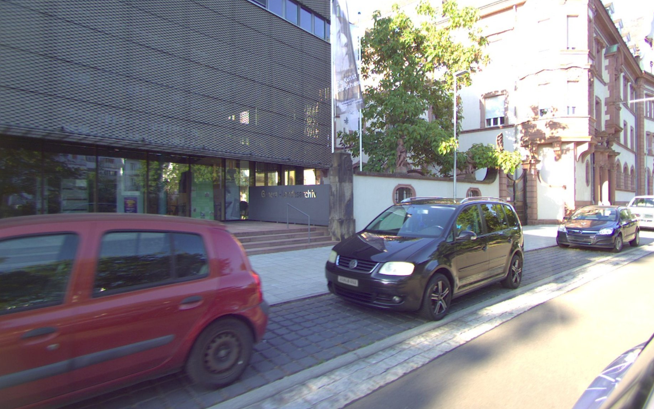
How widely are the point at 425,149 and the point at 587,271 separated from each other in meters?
10.8

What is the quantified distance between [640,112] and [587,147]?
24.9 m

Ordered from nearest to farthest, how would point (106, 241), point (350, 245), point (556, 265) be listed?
point (106, 241), point (350, 245), point (556, 265)

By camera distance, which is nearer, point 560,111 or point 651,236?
point 651,236

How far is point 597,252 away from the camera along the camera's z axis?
1082 centimetres

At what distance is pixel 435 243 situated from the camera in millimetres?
4776

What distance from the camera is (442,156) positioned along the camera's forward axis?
701 inches

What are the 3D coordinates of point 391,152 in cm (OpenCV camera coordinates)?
(295, -226, 1602)

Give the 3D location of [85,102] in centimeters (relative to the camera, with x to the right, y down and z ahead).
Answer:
(-735, -298, 1070)

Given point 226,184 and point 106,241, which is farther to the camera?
point 226,184

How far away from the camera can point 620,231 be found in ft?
37.2

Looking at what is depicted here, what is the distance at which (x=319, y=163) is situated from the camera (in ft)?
55.5

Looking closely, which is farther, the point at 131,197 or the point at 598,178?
the point at 598,178

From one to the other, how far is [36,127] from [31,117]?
1.29 metres

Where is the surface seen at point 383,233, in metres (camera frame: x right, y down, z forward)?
(0.84, 0.42, 5.32)

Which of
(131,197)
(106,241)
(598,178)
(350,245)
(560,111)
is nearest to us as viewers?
(106,241)

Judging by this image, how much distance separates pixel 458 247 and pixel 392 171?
350 inches

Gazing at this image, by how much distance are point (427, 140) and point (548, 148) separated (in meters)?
13.4

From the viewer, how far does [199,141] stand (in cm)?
1342

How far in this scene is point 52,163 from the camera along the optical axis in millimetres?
18977

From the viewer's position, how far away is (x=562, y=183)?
22.6 metres

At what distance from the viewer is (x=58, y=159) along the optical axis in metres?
19.2

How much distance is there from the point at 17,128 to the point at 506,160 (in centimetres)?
1865
